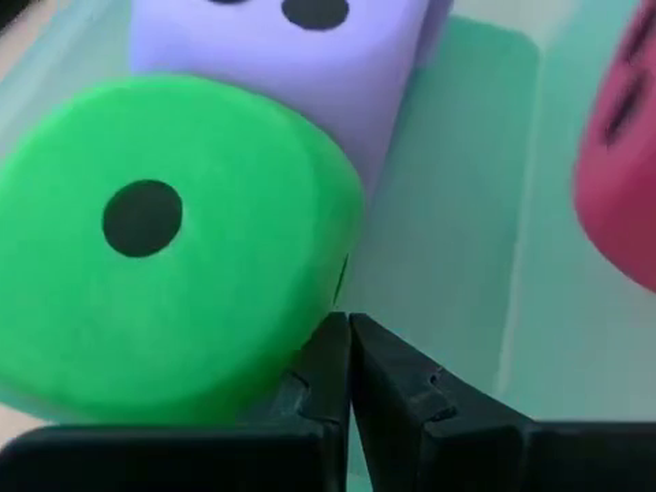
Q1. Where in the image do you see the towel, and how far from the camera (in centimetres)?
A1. not in the image

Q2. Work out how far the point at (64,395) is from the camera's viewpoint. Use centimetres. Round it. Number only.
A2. 8

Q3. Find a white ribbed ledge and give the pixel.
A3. not in view

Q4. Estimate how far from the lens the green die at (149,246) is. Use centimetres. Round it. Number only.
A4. 9

